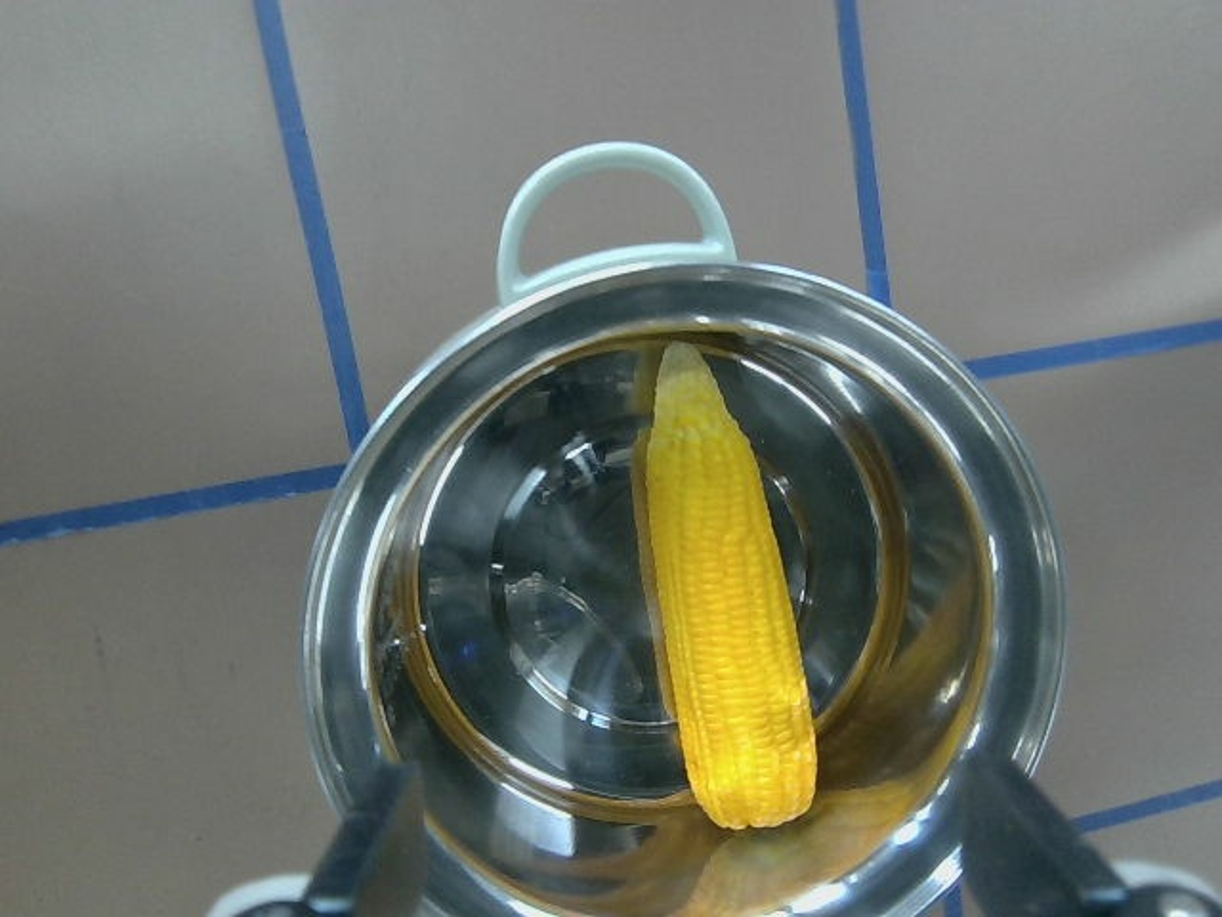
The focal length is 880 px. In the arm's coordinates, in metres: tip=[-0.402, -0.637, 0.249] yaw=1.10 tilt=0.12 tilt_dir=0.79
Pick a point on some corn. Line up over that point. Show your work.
Corn: at (739, 698)
Spot straight below the gripper: (587, 531)
Gap right in the image: about 0.047 m
Gap up in the image: about -0.048 m
Image right, in the arm's axes = (cos(yaw), sin(yaw)) = (cos(1.10), sin(1.10)) = (0.454, 0.891)
Image up, in the arm's axes = (-sin(yaw), cos(yaw)) = (-0.891, 0.454)
Move = gap right * image right + gap up * image up = 0.047 * (0.454, 0.891) + (-0.048) * (-0.891, 0.454) = (0.064, 0.020) m
Goal = tip + move = (-0.402, -0.637) + (0.064, 0.020) = (-0.338, -0.617) m
Distance to move = sqrt(0.064^2 + 0.020^2) = 0.067 m
Lined up to begin with (within 0.02 m)? 0.067 >= 0.02, so no
